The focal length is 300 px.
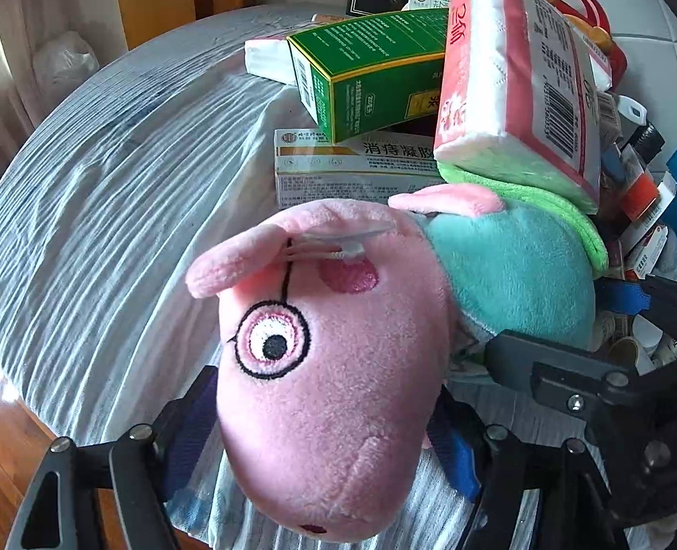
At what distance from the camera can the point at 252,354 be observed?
3.38 inches

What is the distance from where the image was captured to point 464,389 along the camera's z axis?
0.142 meters

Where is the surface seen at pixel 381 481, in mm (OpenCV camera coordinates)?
(13, 55, 67)

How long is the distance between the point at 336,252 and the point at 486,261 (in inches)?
2.23

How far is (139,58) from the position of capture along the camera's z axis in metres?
0.290

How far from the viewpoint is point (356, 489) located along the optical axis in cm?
6.4

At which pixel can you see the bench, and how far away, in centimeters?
(111, 235), 15.3 centimeters

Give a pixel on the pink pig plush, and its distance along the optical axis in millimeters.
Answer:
(332, 392), 78 millimeters

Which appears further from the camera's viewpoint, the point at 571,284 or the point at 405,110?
the point at 405,110

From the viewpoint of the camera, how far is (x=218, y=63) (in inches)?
10.48

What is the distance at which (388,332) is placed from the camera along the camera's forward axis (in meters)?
0.089

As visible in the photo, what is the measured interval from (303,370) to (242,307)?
0.096ft

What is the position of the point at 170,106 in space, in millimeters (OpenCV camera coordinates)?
(-155, -164, 223)

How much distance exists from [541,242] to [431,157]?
10.6 centimetres

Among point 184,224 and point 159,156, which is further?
point 159,156

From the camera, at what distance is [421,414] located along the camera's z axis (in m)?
0.082

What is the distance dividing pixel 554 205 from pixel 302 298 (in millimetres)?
123

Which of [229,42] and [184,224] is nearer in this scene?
[184,224]

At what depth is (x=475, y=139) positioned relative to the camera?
0.109 metres

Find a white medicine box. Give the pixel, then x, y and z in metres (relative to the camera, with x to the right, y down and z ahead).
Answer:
(342, 171), at (0.003, -0.062, 0.174)
